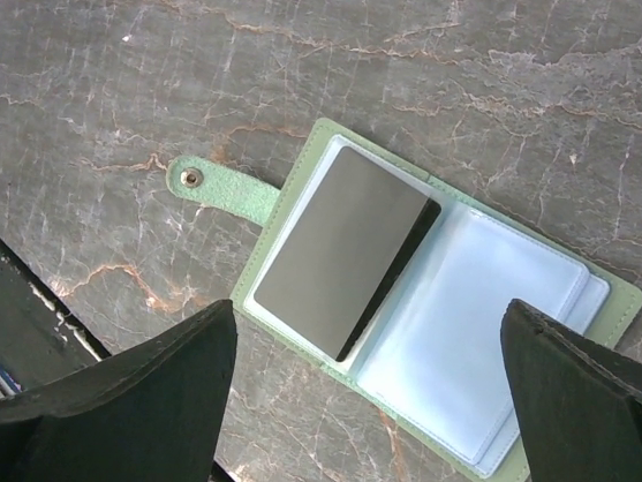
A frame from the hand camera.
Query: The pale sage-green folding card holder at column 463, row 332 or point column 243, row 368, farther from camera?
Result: As for the pale sage-green folding card holder at column 463, row 332 and point column 243, row 368, the farther away is point column 243, row 368.
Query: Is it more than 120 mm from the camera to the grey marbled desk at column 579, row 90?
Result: Yes.
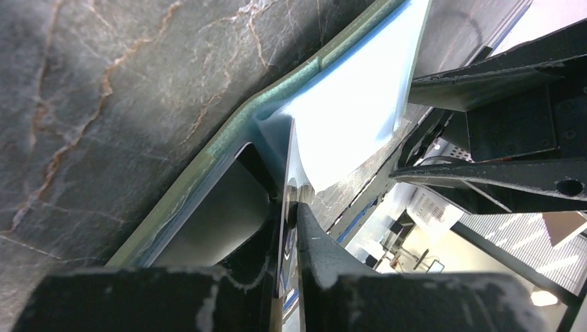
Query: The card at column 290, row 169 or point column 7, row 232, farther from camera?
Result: As for the card at column 290, row 169 and point column 7, row 232, the farther away is the card at column 290, row 169.
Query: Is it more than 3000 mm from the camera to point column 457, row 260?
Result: Yes.
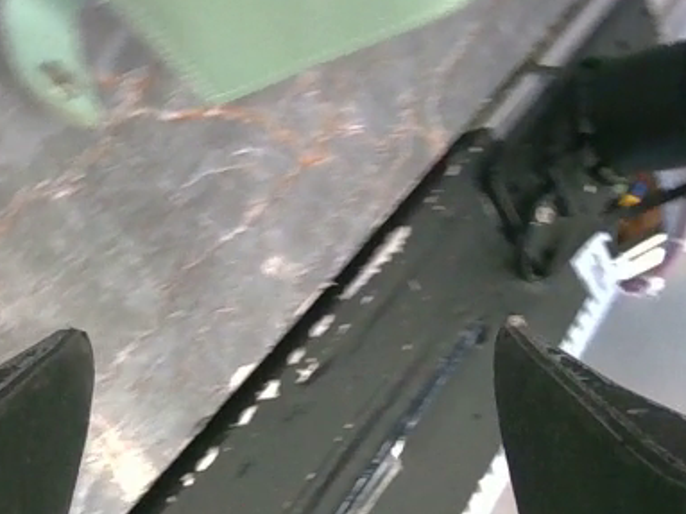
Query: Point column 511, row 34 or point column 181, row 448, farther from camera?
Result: As for point column 511, row 34 and point column 181, row 448, the farther away is point column 511, row 34.
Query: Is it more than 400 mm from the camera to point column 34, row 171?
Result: No.
